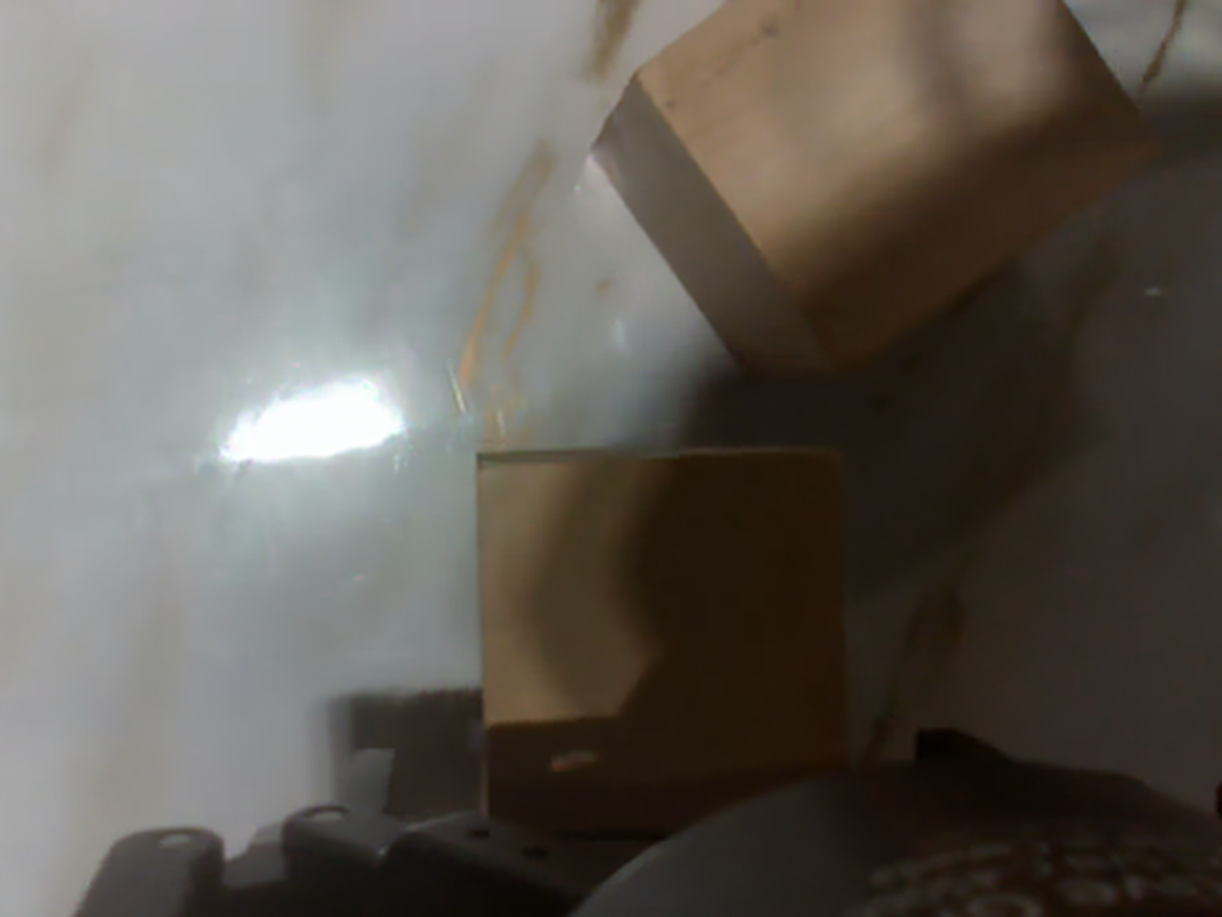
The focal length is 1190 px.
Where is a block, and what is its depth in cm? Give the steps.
Location: (657, 557)
Edge pixels: (486, 644), (842, 639)
Size in pixels = sqrt((842 - 486)^2 + (644 - 639)^2) = 356 px
Actual size: about 5.7 cm
Distance = focal length * actual size / size in pixels = 1190 * 5.7 / 356 = 19.1 cm
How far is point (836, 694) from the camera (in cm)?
19.0
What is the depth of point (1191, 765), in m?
0.25
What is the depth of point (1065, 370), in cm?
24.5
